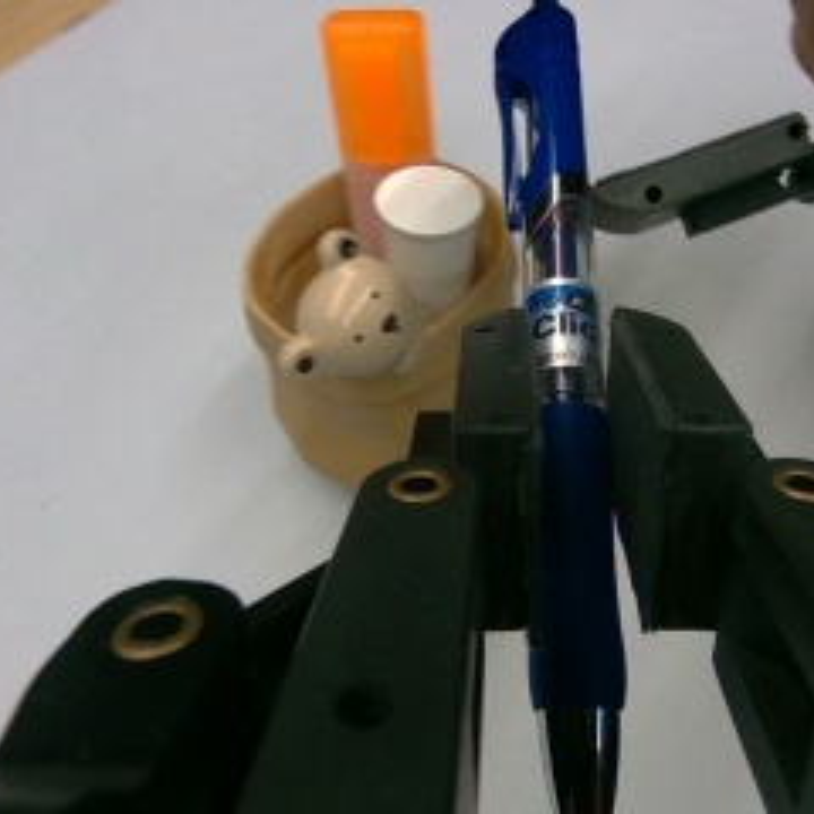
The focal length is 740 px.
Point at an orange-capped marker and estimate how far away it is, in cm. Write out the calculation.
Location: (378, 93)
Edges: (336, 137), (427, 124)
Apparent size = sqrt((427 - 336)^2 + (137 - 124)^2) = 92 px
Real size: about 2.5 cm
Depth = focal length * real size / apparent size = 740 * 2.5 / 92 = 20.1 cm
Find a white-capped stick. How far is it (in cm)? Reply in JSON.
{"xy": [429, 232], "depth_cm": 17.7}
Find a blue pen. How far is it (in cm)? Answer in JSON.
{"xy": [561, 320], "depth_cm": 10.0}
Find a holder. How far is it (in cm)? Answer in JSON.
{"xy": [357, 415], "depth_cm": 20.3}
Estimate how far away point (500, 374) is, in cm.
8.8
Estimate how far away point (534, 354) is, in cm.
9.7
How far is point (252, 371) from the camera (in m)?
0.276
